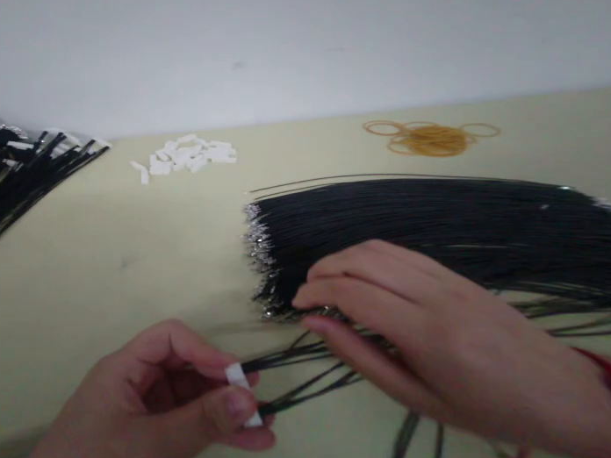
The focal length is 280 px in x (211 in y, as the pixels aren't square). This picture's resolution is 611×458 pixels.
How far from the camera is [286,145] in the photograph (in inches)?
15.04

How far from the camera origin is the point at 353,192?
0.323m

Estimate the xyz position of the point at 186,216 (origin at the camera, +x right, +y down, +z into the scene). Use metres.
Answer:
(-0.121, -0.016, 0.272)

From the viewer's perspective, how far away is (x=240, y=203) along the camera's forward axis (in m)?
0.297

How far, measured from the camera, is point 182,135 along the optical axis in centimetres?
37.8

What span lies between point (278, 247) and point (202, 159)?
19.6 centimetres

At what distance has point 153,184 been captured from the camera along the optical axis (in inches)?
11.74

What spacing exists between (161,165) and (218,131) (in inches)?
5.14

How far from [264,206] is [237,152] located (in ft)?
0.449

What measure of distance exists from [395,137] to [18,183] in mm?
505

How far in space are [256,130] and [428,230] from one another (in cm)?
29.0

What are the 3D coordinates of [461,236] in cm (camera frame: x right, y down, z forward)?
(12.1, 0.6, 28.9)

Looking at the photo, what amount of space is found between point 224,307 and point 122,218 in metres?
0.163

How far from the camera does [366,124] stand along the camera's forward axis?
0.447 metres

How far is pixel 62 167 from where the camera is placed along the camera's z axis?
0.294 metres

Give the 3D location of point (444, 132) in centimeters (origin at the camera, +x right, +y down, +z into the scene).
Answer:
(17.2, -17.0, 42.2)

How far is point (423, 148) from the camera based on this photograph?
400 mm

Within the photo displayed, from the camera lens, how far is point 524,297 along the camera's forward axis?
0.857ft
